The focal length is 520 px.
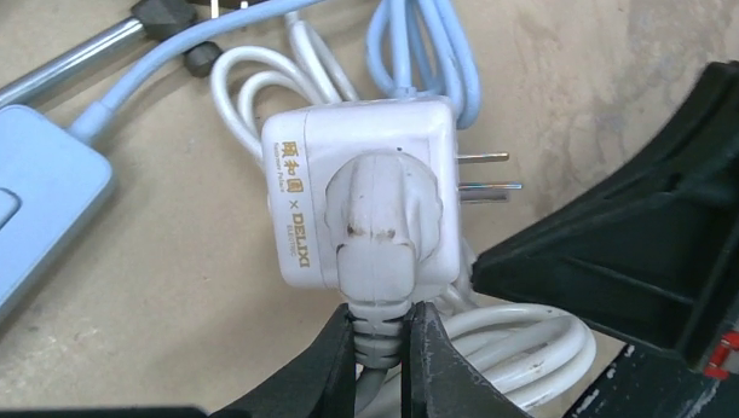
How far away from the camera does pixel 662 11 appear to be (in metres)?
0.347

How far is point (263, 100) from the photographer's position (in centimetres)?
25.5

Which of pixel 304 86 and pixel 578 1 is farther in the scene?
pixel 578 1

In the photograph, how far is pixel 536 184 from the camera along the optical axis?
0.299 m

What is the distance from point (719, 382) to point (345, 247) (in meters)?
0.320

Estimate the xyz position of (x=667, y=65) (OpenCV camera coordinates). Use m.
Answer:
(0.206, -0.100, 0.343)

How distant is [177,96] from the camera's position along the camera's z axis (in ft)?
0.801

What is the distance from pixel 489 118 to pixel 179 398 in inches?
8.31

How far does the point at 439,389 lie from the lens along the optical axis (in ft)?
0.287

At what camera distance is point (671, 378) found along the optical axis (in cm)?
31.2

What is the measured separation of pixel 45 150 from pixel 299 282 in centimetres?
12.0

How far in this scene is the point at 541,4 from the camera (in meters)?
0.314

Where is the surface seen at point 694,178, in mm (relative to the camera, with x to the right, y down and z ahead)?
(105, -10, 158)

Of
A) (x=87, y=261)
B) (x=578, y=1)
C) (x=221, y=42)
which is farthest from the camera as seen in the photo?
(x=578, y=1)

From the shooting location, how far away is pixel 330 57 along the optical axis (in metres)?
0.259

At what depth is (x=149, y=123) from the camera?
9.43 inches

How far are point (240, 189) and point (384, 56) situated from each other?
0.101 m

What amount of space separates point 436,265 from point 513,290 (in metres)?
0.069

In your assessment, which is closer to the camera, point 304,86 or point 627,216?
point 627,216

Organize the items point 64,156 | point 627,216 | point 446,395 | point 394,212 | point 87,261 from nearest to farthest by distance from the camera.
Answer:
point 446,395 → point 394,212 → point 627,216 → point 64,156 → point 87,261

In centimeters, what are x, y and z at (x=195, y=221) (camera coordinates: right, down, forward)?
(-7.7, 0.6, 24.1)

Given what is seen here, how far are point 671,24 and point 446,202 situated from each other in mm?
310
